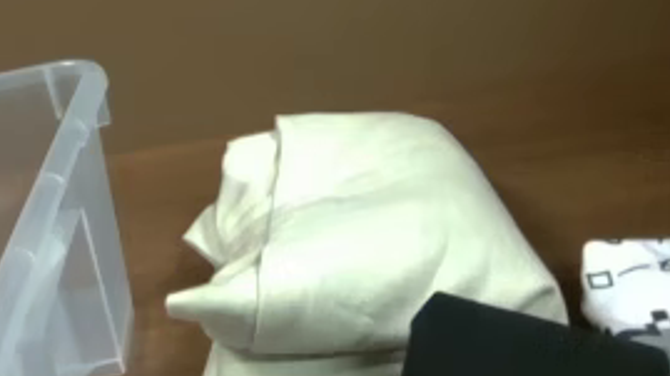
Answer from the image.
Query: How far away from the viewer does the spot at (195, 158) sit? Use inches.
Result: 23.4 inches
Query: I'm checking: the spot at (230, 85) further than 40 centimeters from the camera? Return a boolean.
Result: True
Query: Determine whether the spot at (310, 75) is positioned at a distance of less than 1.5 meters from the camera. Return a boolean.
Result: True
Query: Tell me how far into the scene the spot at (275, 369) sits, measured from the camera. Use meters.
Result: 0.331 meters
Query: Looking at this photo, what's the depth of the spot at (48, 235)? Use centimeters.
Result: 27.2 centimeters
